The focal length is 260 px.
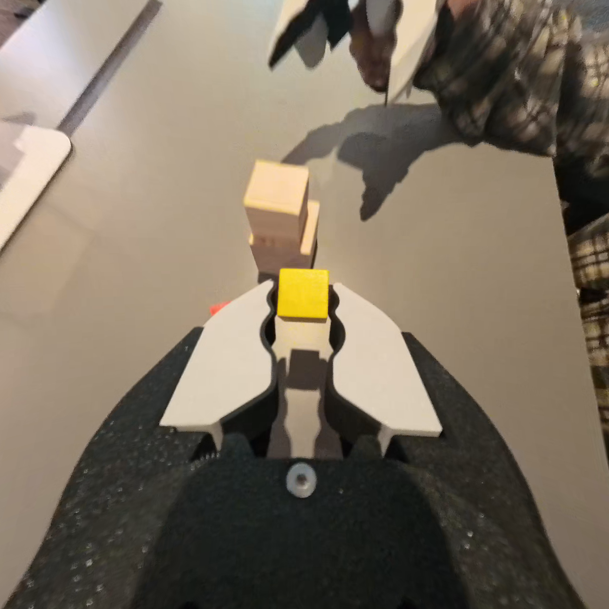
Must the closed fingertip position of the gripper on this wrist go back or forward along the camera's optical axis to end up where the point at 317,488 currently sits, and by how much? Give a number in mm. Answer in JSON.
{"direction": "back", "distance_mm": 95}

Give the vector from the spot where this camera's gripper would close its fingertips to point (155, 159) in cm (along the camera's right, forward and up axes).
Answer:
(-17.3, 15.6, 16.0)

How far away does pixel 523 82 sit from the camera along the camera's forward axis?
266 millimetres

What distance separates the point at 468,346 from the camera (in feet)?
0.76

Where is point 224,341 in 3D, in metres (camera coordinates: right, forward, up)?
(-0.027, 0.087, -0.013)

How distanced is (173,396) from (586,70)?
46.0 cm

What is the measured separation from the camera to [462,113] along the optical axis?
297mm

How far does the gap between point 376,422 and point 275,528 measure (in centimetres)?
3.2

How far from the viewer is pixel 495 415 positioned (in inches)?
8.33

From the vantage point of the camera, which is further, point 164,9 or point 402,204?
point 164,9

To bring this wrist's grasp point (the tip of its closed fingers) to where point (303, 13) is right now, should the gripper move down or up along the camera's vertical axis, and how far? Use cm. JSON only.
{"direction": "up", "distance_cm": 21.6}

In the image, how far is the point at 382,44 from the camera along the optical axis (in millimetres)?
230

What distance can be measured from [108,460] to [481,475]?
8.0 cm

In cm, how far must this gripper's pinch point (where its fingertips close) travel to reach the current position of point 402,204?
20.4

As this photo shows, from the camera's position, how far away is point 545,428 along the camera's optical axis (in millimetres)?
209

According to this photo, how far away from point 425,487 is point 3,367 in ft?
1.08

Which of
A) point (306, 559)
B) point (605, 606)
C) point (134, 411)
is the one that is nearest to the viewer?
point (306, 559)

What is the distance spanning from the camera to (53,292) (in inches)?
9.56

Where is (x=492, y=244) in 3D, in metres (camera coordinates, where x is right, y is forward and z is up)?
(0.196, 0.267, 0.063)

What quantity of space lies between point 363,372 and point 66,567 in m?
0.07

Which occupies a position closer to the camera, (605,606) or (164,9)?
(605,606)

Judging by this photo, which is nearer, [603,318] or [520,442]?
[520,442]

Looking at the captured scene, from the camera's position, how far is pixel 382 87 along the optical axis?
0.28 meters

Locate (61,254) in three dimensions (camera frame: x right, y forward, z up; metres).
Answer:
(-0.244, 0.256, 0.050)

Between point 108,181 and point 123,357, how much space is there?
205 millimetres

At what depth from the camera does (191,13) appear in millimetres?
399

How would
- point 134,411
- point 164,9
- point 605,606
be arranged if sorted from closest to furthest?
point 134,411 → point 605,606 → point 164,9
